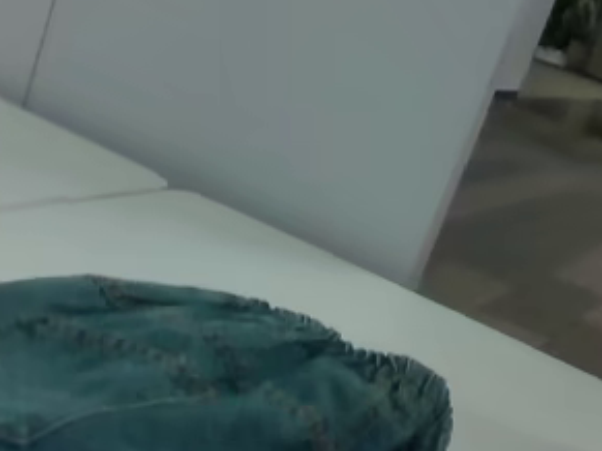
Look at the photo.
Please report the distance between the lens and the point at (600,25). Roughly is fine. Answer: 239 in
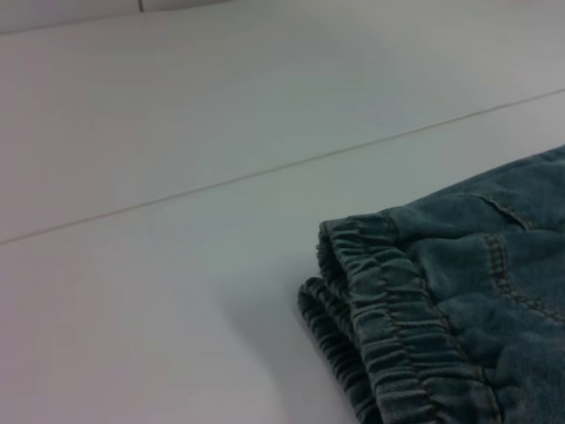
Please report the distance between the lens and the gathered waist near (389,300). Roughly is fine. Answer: 10 in
